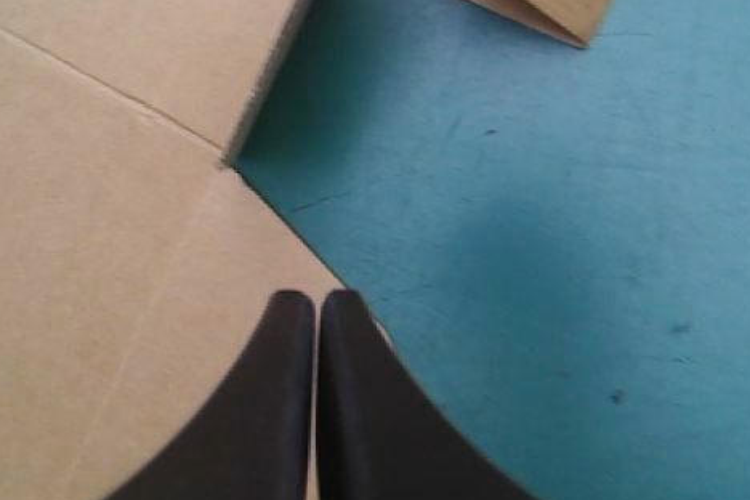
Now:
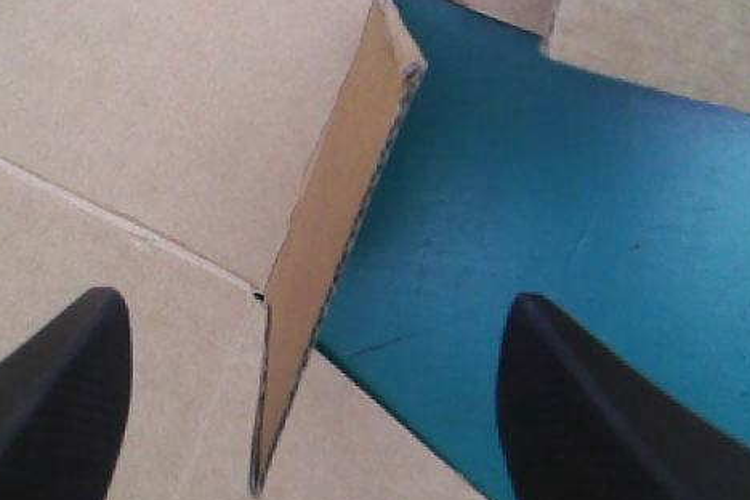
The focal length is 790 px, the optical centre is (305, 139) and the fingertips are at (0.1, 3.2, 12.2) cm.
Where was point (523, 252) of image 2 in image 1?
[414, 134]
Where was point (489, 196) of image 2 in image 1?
[395, 94]
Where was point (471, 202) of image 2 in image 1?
[383, 98]
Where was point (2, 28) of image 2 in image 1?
out of view
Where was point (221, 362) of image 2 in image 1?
[193, 211]
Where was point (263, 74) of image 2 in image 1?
[249, 2]
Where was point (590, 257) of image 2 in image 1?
[460, 138]
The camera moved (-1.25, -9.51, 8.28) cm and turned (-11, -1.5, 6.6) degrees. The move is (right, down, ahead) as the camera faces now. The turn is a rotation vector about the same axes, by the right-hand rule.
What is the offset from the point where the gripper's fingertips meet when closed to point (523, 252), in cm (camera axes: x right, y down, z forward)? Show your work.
Match in image 1: (414, 134)
Lens distortion: small
Corrected for the turn = (414, 134) rotated by (11, 1.5, -6.6) degrees = (428, -34)
Parallax in y = -34 - 252 = -286 px
Pixels from centre = -34 - 139 = -173 px
Depth = (focal length * move down - pixels from centre * move ahead) / parallax = (790 * (-9.51) - (-173) * 8.28) / (-286) = (-7512.9 - (-1432.44)) / (-286) = -6080.46 / (-286) = 21.3 cm
Right of the camera = (x - centre x) * depth / focal length = (523 - 305) * 21.3 / 790 = 5.9 cm
Down from the camera = (y - centre y) * depth / focal length = (252 - 139) * 21.3 / 790 = 3.0 cm
Offset = (right, down, depth) - fingertips = (5.9, 3.0, 21.3) - (0.1, 3.2, 12.2) = (5.8, -0.2, 9.1) cm
Between the fingers? no
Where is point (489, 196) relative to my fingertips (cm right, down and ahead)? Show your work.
Match in image 1: (395, 94)
Lens distortion: small
Corrected for the turn = (395, 94) rotated by (11, 1.5, -6.6) degrees = (404, -74)
Parallax in y = -74 - 196 = -270 px
Pixels from centre = -74 - 139 = -213 px
Depth = (focal length * move down - pixels from centre * move ahead) / parallax = (790 * (-9.51) - (-213) * 8.28) / (-270) = (-7512.9 - (-1763.64)) / (-270) = -5749.26 / (-270) = 21.3 cm
Right of the camera = (x - centre x) * depth / focal length = (489 - 305) * 21.3 / 790 = 5.0 cm
Down from the camera = (y - centre y) * depth / focal length = (196 - 139) * 21.3 / 790 = 1.5 cm
Offset = (right, down, depth) - fingertips = (5.0, 1.5, 21.3) - (0.1, 3.2, 12.2) = (4.9, -1.7, 9.1) cm
Between the fingers? no
